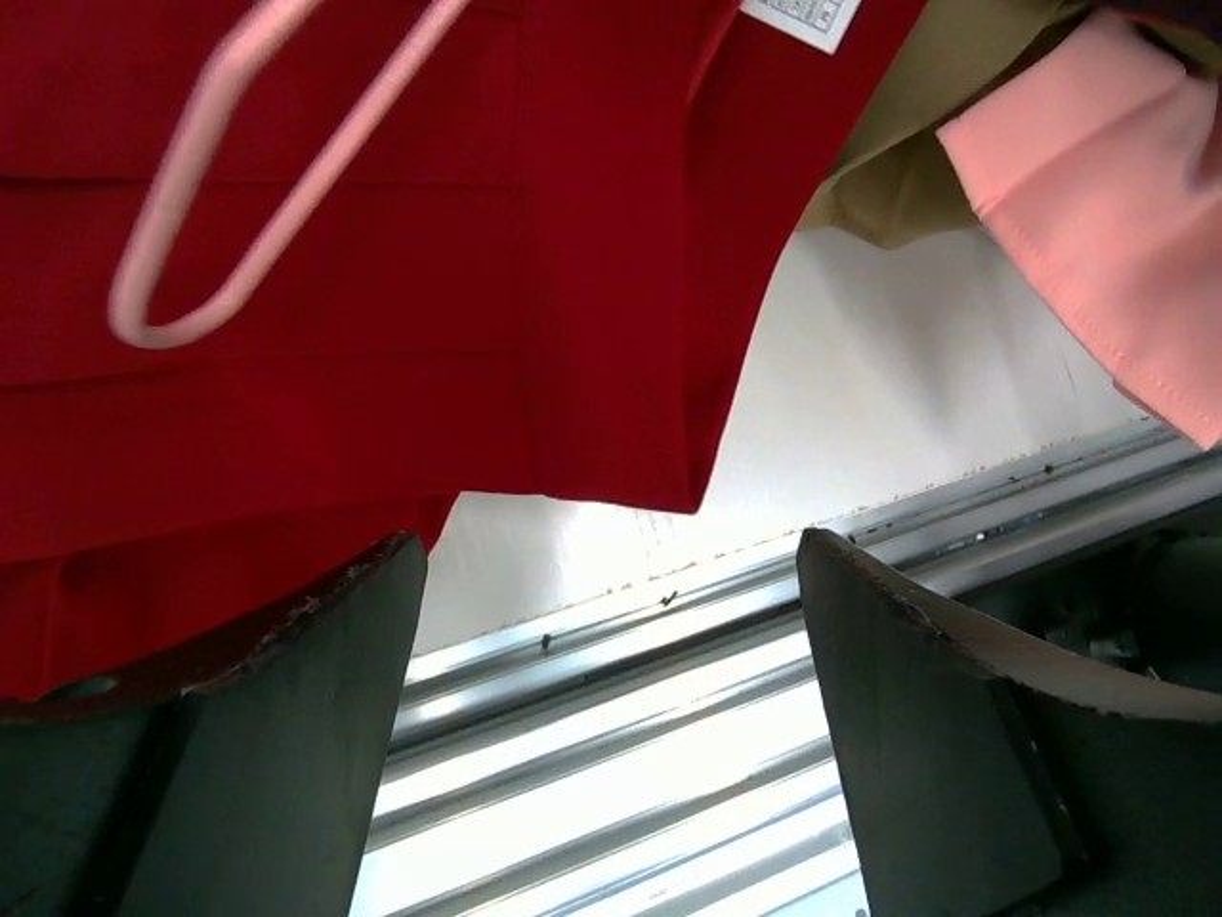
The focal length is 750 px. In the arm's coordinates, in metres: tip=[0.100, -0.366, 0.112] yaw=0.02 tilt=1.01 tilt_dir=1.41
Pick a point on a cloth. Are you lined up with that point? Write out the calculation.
Cloth: pixel (1089, 163)
Spot straight below the gripper: (524, 550)
Gap right in the image ≈ 0.128 m
Gap up in the image ≈ 0.097 m
Image right, in the arm's axes = (cos(yaw), sin(yaw)) = (cos(0.02), sin(0.02)) = (1.000, 0.020)
Image up, in the arm's axes = (-sin(yaw), cos(yaw)) = (-0.020, 1.000)
Move = gap right · image right + gap up · image up = 0.128 · (1.000, 0.020) + 0.097 · (-0.020, 1.000) = (0.126, 0.100) m
Goal = tip + move = (0.100, -0.366) + (0.126, 0.100) = (0.226, -0.266) m
Length of the move = √(0.126² + 0.100²) = 0.161 m
Lined up (within 0.02 m)? 0.161 ≥ 0.02, so no
